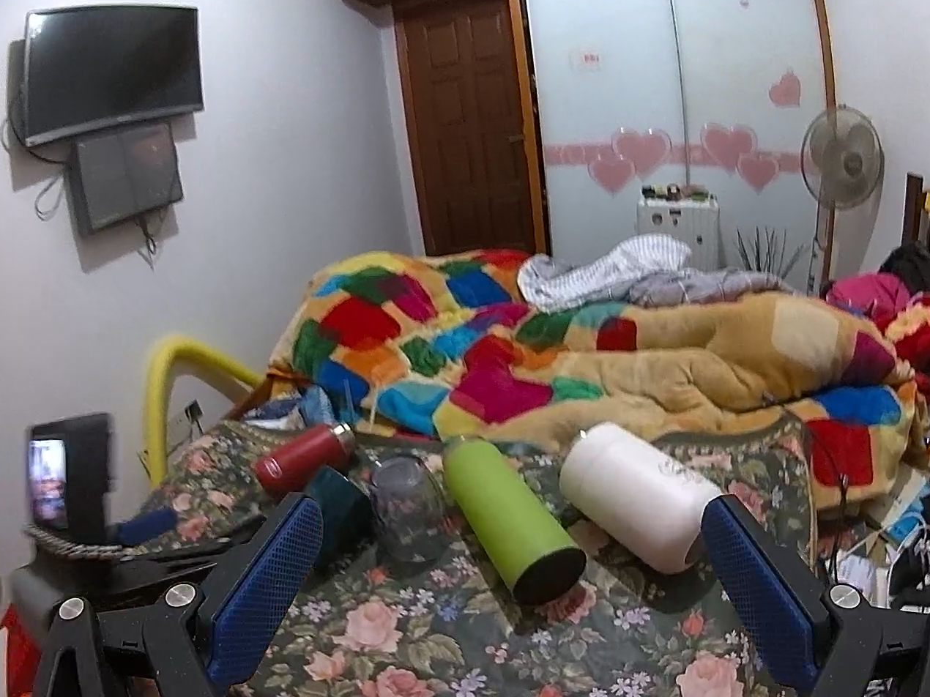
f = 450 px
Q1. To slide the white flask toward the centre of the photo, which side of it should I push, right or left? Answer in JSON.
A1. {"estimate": "right"}

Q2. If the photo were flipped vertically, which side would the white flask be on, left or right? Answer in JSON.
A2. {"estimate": "right"}

